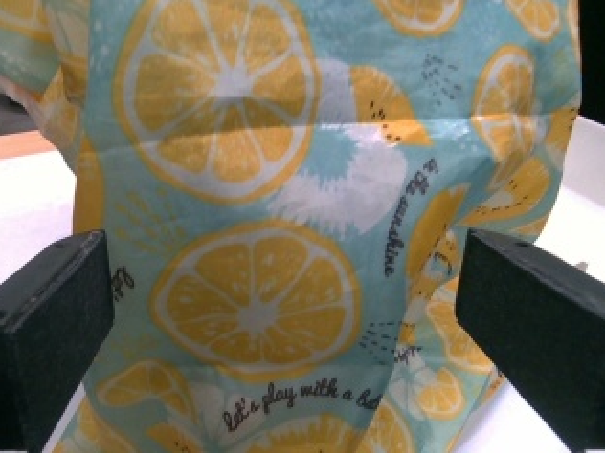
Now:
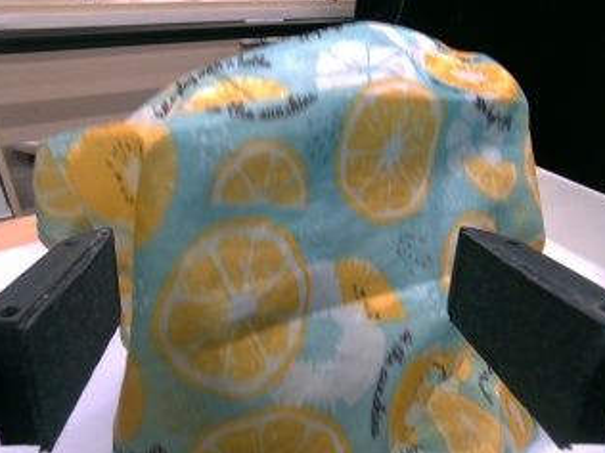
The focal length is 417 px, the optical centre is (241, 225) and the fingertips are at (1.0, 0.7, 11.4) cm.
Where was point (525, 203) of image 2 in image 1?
[566, 53]
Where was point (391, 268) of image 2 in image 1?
[415, 91]
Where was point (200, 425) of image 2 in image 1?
[175, 238]
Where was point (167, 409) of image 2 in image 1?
[133, 216]
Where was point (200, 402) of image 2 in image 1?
[175, 205]
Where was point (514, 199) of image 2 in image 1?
[555, 44]
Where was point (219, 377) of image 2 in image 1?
[200, 173]
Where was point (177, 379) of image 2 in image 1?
[145, 172]
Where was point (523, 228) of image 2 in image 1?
[560, 86]
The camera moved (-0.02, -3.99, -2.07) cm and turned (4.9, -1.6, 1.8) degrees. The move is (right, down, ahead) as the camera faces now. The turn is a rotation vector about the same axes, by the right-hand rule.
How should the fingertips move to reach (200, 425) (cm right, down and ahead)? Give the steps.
Same point in image 1: (175, 238)
Lens distortion: small
With the camera's turn undone = (175, 238) rotated by (-4.9, 1.6, -1.8) degrees = (188, 276)
Disparity in y = 276 - 425 = -149 px
Pixels from centre = 276 - 225 = 51 px
Depth = (focal length · move down - pixels from centre · move ahead) / disparity = (417 · (-3.99) - 51 · (-2.07)) / (-149) = (-1663.83 - (-105.57)) / (-149) = -1558.26 / (-149) = 10.5 cm
Right of the camera = (x - centre x) · depth / focal length = (200 - 241) · 10.5 / 417 = -1.0 cm
Down from the camera = (y - centre y) · depth / focal length = (425 - 225) · 10.5 / 417 = 5.0 cm
From the fingertips = (right, down, depth) - fingertips = (-1.0, 5.0, 10.5) - (1.0, 0.7, 11.4) = (-2.0, 4.3, -0.9) cm
Would closing now pinch that exact spot? no
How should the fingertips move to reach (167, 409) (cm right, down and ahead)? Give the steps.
Same point in image 1: (133, 216)
Lens distortion: small
With the camera's turn undone = (133, 216) rotated by (-4.9, 1.6, -1.8) degrees = (145, 255)
Disparity in y = 255 - 409 = -154 px
Pixels from centre = 255 - 225 = 30 px
Depth = (focal length · move down - pixels from centre · move ahead) / disparity = (417 · (-3.99) - 30 · (-2.07)) / (-154) = (-1663.83 - (-62.1)) / (-154) = -1601.73 / (-154) = 10.4 cm
Right of the camera = (x - centre x) · depth / focal length = (167 - 241) · 10.4 / 417 = -1.8 cm
Down from the camera = (y - centre y) · depth / focal length = (409 - 225) · 10.4 / 417 = 4.6 cm
From the fingertips = (right, down, depth) - fingertips = (-1.8, 4.6, 10.4) - (1.0, 0.7, 11.4) = (-2.8, 3.9, -1.0) cm
Would closing now pinch that exact spot? no
